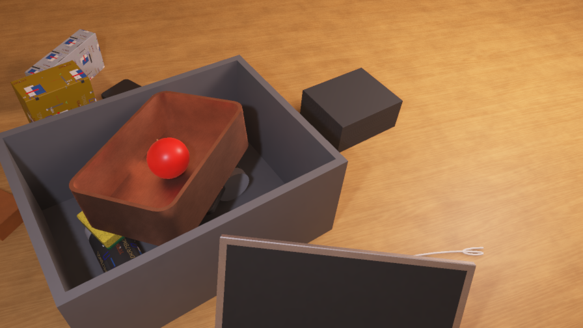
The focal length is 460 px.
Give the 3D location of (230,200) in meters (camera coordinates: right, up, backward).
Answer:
(-0.106, -0.064, -0.800)

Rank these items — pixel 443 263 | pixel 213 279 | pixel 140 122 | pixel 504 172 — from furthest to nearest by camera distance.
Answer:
pixel 504 172 → pixel 140 122 → pixel 213 279 → pixel 443 263

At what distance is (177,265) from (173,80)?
1.060 ft

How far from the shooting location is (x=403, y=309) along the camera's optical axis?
56.7 centimetres

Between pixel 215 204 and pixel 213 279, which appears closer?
pixel 213 279

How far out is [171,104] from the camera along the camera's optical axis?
74.4cm

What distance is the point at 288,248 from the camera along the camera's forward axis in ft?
1.790

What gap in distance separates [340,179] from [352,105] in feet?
0.849

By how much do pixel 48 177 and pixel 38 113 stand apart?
104mm

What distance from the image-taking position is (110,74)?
1017mm

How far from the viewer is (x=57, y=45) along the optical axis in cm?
107.7

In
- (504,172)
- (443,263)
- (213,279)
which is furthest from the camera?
(504,172)

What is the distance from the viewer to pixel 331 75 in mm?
1071

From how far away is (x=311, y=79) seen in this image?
1.058 m

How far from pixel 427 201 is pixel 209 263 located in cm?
42.6

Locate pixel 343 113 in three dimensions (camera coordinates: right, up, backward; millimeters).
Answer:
(98, 96, -874)

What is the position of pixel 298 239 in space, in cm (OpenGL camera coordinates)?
(1.1, -11.8, -72.4)

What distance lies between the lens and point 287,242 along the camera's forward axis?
1.799 feet

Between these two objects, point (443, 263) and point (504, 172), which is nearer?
point (443, 263)

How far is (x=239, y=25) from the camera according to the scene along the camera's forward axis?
119.2 centimetres

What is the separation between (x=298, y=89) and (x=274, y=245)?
551mm

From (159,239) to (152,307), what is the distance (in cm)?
9.2
